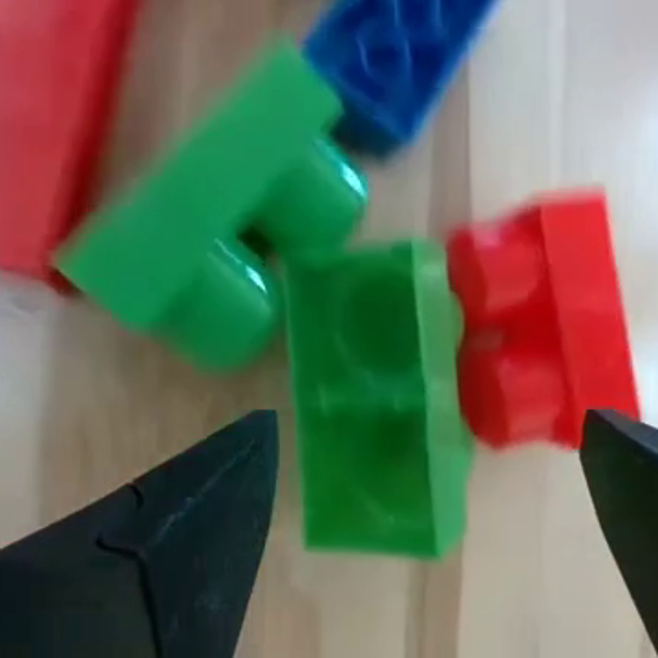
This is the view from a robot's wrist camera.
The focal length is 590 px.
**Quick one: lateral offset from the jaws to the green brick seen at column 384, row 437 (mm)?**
About 10 mm left, I think.

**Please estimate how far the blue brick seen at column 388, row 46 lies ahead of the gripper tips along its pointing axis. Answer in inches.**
Close to 2.4 in.

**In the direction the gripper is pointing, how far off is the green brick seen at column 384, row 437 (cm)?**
Around 0.8 cm to go.

